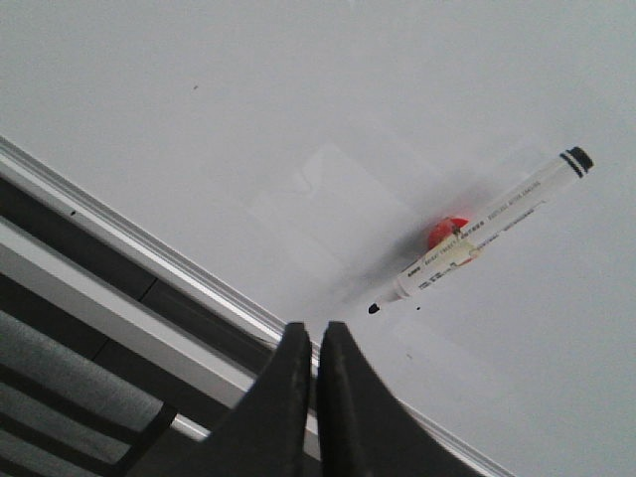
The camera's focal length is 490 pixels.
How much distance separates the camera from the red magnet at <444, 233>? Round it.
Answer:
around 26 centimeters
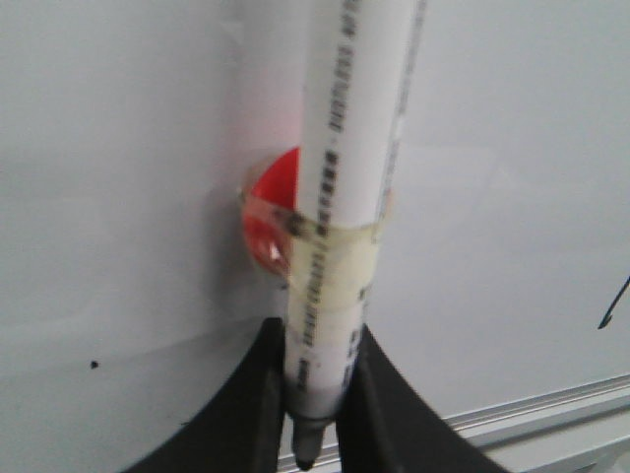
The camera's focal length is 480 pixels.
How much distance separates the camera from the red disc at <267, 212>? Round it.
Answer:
around 9 centimeters
